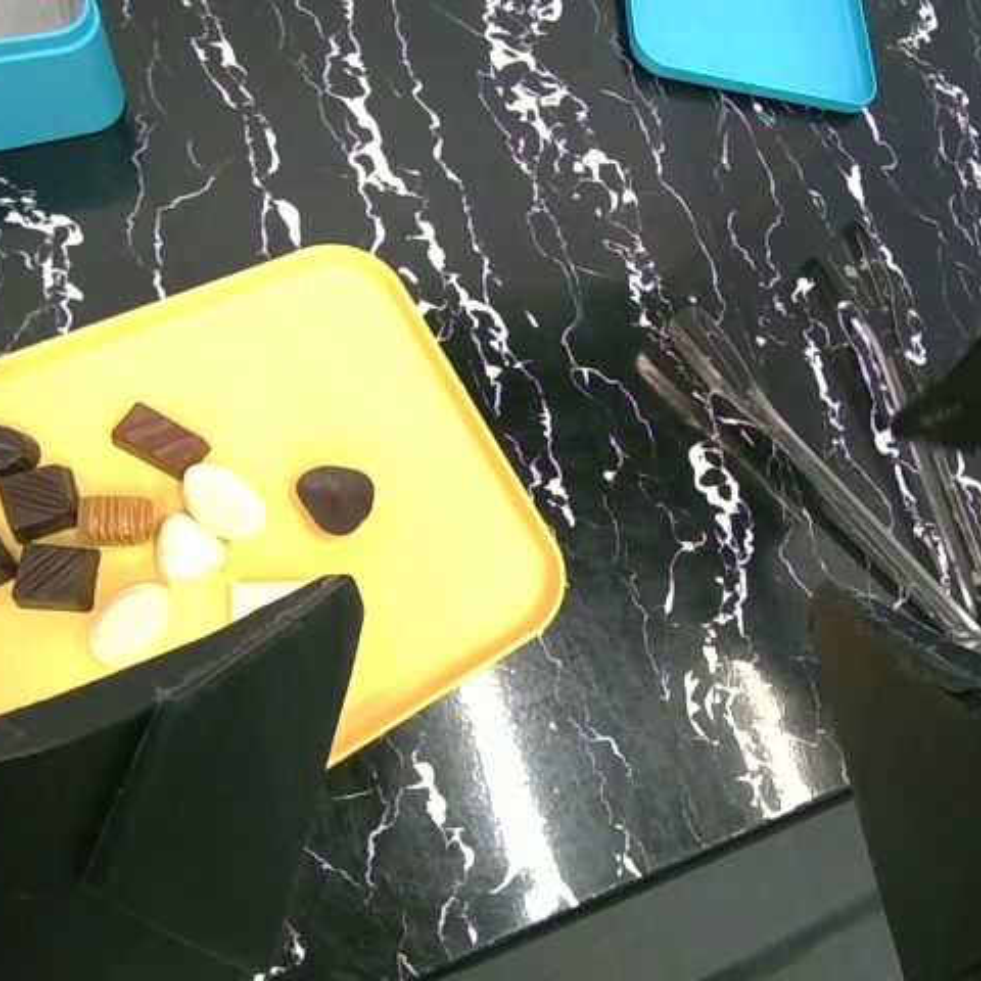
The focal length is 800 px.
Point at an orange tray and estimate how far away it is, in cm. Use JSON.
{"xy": [348, 368], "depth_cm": 39.3}
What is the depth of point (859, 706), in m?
0.13
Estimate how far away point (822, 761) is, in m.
0.43
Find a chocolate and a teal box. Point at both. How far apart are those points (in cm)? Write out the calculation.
Chocolate: pixel (113, 520), depth ≈ 32.0 cm
Teal box: pixel (11, 92), depth ≈ 34.8 cm
Difference across the image ≈ 19.8 cm
Depth difference = 34.8 - 32.0 = 2.8 cm
Total distance = sqrt(difference across the image^2 + depth difference^2) = sqrt(19.8^2 + 2.8^2) = 20.0 cm
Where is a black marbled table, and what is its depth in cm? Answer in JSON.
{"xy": [554, 187], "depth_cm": 46.3}
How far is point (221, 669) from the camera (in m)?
0.10
